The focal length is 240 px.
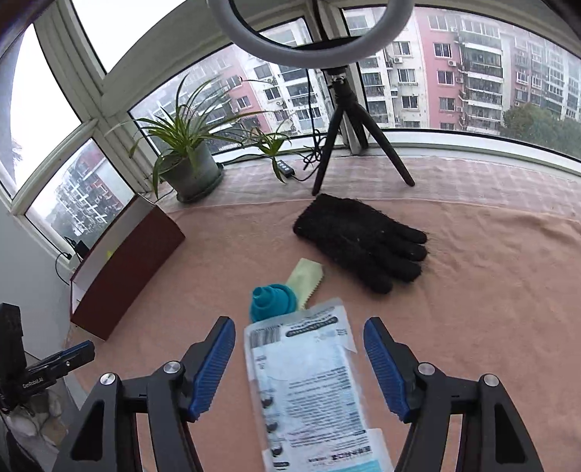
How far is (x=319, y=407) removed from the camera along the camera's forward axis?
0.590ft

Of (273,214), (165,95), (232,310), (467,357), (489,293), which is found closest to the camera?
(467,357)

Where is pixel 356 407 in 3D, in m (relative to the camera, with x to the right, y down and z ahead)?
(0.060, 0.157, 0.171)

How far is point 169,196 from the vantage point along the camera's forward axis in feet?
2.163

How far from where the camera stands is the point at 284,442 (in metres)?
0.163

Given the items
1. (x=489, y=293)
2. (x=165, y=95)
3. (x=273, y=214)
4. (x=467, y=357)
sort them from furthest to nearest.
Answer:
(x=165, y=95) → (x=273, y=214) → (x=489, y=293) → (x=467, y=357)

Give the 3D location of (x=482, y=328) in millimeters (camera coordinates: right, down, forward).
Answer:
(210, 95, 182)

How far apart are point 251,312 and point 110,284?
1.018 feet

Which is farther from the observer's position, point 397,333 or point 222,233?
point 222,233

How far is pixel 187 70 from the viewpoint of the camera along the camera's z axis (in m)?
0.450

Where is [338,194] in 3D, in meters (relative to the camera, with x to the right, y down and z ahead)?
(0.083, -0.072, 0.400)

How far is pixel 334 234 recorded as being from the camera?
0.909 ft

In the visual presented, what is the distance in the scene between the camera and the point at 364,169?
426mm

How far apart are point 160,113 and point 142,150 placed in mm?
166

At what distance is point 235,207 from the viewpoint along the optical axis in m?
0.474

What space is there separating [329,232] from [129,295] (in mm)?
418

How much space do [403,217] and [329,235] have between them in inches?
5.00

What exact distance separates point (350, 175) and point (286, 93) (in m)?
0.240

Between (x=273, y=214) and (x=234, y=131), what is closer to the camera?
(x=273, y=214)

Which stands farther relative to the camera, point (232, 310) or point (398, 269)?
point (232, 310)

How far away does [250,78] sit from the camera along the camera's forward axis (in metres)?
0.447

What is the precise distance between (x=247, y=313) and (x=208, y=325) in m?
0.066

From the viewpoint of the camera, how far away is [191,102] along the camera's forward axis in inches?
18.72
